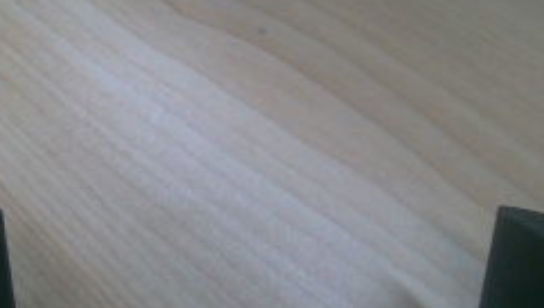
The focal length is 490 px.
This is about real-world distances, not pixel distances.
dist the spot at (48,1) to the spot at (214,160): 0.09 m
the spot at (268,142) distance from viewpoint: 0.16 m
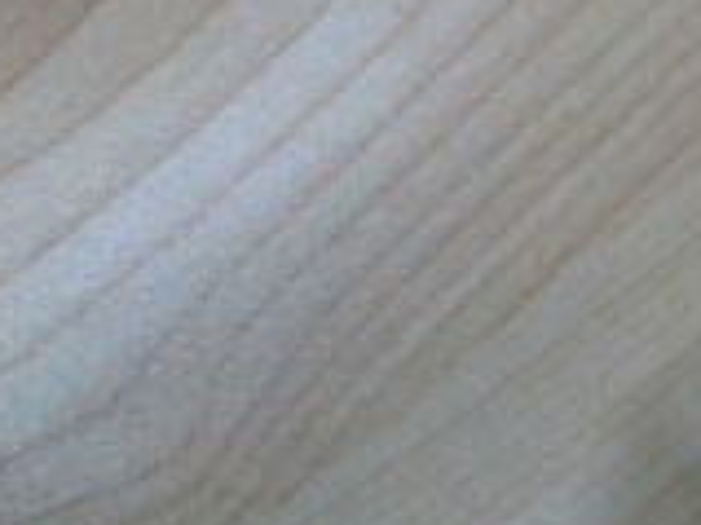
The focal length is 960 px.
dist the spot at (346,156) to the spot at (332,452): 0.04 m
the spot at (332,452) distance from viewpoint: 0.10 m
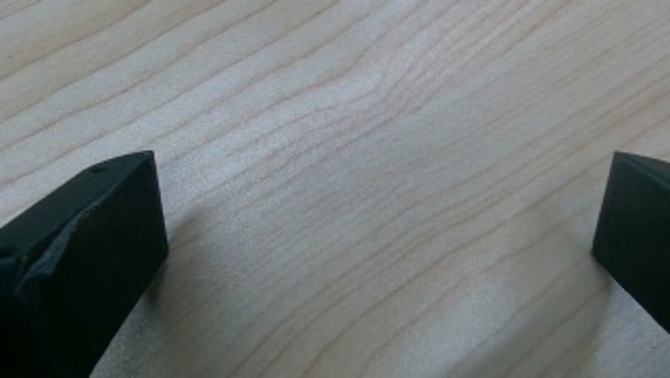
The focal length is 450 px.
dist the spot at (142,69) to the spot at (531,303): 0.11 m
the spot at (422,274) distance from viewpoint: 0.10 m
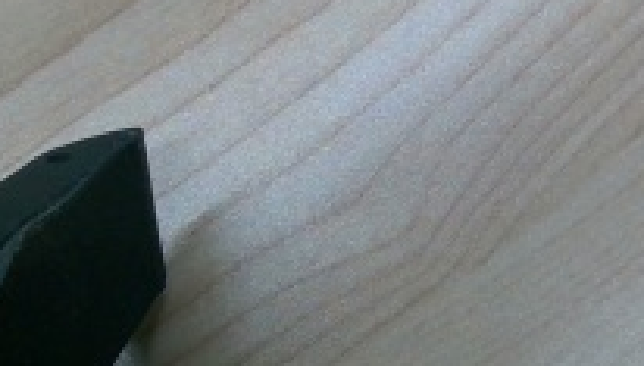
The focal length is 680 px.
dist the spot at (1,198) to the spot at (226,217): 0.04 m
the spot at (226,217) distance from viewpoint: 0.11 m
